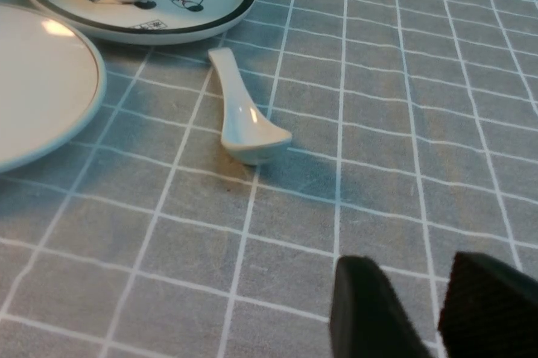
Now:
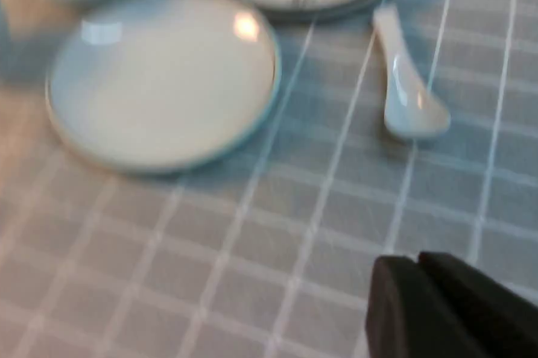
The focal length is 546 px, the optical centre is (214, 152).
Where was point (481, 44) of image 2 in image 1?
[316, 90]
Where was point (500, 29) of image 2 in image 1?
[333, 81]
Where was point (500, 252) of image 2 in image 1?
hidden
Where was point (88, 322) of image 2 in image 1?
out of view
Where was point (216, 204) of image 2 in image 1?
[4, 227]
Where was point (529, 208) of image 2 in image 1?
[380, 238]
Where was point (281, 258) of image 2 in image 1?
[89, 295]
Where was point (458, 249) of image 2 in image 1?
[310, 280]
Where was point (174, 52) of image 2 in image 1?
out of view
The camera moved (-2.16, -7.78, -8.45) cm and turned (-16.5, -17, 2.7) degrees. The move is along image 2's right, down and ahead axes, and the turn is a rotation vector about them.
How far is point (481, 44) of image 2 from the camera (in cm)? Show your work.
Match in image 1: (316, 90)
Lens distortion: small
Without the rotation = (316, 90) rotated by (16.5, 17, -2.7) degrees = (510, -109)
Disparity in y = -109 - 44 = -153 px
Pixels from centre = -109 - 152 = -261 px
Depth = (focal length × move down - pixels from centre × move ahead) / disparity = (546 × (-7.78) - (-261) × (-8.45)) / (-153) = (-4247.88 - 2205.45) / (-153) = -6453.33 / (-153) = 42.2 cm
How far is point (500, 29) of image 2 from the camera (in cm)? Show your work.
Match in image 1: (333, 81)
Lens distortion: small
Without the rotation = (333, 81) rotated by (16.5, 17, -2.7) degrees = (534, -124)
Disparity in y = -124 - 29 = -153 px
Pixels from centre = -124 - 152 = -276 px
Depth = (focal length × move down - pixels from centre × move ahead) / disparity = (546 × (-7.78) - (-276) × (-8.45)) / (-153) = (-4247.88 - 2332.2) / (-153) = -6580.08 / (-153) = 43.0 cm
